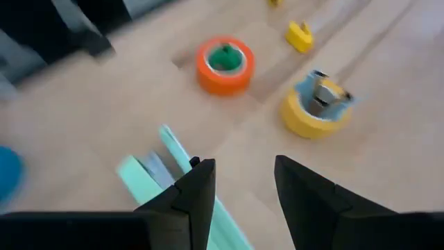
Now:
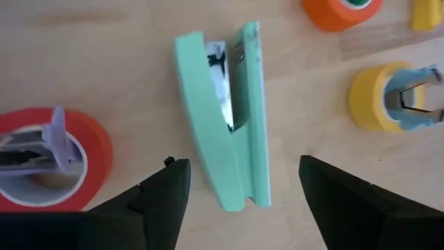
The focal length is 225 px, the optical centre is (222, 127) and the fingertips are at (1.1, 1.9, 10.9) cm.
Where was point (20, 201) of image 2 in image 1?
out of view
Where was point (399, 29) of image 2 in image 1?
[292, 57]
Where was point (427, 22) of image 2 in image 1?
[303, 43]
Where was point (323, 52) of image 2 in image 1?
[243, 108]
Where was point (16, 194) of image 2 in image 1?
out of view
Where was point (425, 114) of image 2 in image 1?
[339, 101]
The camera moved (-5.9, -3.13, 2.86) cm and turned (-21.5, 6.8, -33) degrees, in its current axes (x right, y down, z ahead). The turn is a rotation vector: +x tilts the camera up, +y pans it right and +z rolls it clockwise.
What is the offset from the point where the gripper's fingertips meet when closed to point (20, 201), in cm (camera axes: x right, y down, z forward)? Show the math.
Match in image 1: out of view, so can't triangulate
Depth ≈ 10.2 cm
Right of the camera = (x - centre x) * depth / focal length = (20 - 222) * 10.2 / 225 = -9.2 cm
Down from the camera = (y - centre y) * depth / focal length = (201 - 127) * 10.2 / 225 = 3.4 cm
Offset = (right, down, depth) - fingertips = (-9.2, 3.4, 10.2) - (1.1, 1.9, 10.9) = (-10.3, 1.5, -0.7) cm
Between the fingers? no
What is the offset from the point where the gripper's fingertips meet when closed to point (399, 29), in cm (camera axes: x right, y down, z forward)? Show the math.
Match in image 1: (292, 57)
Lens distortion: small
With the camera's turn undone = (292, 57) rotated by (21.5, -6.8, 33) degrees = (329, 11)
Shift in x = 329 - 399 = -70 px
Pixels from centre = 329 - 222 = 107 px
Depth = (focal length * move right - pixels from centre * move ahead) / shift = (225 * (-5.9) - 107 * 2.86) / (-70) = (-1327.5 - 306.02) / (-70) = -1633.52 / (-70) = 23.3 cm
Right of the camera ≈ 18.6 cm
Down from the camera ≈ -10.3 cm
Offset = (right, down, depth) - fingertips = (18.6, -10.3, 23.3) - (1.1, 1.9, 10.9) = (17.5, -12.2, 12.4) cm
Between the fingers? no
